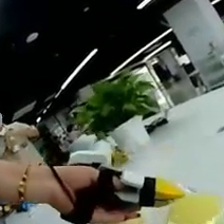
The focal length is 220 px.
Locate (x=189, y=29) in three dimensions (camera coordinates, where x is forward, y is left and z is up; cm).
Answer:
(521.4, -186.4, 216.0)

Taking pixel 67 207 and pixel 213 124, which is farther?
pixel 213 124

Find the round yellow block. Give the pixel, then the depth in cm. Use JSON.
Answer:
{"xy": [195, 218], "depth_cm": 24.9}

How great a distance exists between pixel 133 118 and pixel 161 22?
17.153 feet

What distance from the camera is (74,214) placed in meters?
0.286

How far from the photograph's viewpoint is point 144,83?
37.13 inches

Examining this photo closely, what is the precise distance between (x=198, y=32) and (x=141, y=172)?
536.2cm

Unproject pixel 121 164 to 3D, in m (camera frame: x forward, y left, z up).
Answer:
(0.882, -0.038, -0.209)

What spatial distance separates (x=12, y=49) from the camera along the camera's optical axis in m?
3.531

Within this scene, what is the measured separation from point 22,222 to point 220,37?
551.3 centimetres

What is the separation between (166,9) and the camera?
5416mm

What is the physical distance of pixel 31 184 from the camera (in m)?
0.277

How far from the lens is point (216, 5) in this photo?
5.257m

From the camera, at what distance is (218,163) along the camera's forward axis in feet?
1.361

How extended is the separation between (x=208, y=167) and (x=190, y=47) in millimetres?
5441

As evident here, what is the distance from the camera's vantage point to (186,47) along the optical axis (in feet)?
17.457

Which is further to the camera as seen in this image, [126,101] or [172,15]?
[172,15]

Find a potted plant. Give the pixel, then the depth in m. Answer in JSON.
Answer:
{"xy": [114, 102], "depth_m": 0.908}

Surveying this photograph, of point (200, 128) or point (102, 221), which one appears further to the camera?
point (200, 128)
